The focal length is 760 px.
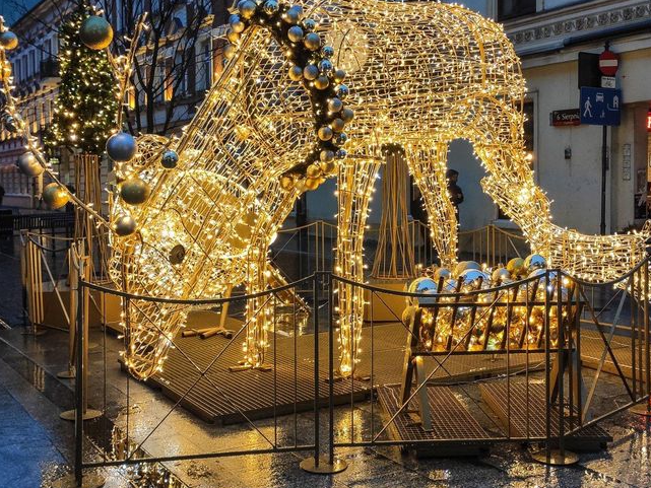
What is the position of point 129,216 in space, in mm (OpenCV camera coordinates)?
(-1373, -193, 5344)

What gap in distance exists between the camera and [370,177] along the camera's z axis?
6.28 m

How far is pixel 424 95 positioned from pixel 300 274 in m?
6.90

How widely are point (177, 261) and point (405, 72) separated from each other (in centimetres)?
234

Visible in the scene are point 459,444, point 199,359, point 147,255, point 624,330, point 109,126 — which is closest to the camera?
point 459,444

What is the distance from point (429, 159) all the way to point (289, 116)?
1.93 metres

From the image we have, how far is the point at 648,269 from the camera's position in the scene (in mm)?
5692

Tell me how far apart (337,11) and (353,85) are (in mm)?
606

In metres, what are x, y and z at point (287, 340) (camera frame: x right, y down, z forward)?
(-0.38, 0.98, 7.79)

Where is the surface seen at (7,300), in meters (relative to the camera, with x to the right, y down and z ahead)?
(-4.64, 0.83, 11.16)

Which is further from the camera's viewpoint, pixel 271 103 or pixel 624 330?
pixel 624 330

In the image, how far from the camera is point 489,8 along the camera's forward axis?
14987 millimetres

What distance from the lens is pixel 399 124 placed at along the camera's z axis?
6197mm

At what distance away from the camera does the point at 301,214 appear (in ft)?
65.8

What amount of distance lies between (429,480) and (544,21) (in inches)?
446

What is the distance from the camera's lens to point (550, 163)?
548 inches

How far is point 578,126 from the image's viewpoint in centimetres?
1334

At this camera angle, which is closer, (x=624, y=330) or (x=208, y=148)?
(x=208, y=148)

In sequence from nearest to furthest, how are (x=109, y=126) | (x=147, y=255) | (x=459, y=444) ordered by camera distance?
1. (x=459, y=444)
2. (x=147, y=255)
3. (x=109, y=126)

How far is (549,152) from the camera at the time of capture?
13.9 meters

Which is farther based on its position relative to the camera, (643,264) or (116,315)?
(116,315)

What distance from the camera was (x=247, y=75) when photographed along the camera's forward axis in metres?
5.68

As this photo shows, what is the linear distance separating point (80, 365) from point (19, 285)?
29.1 ft
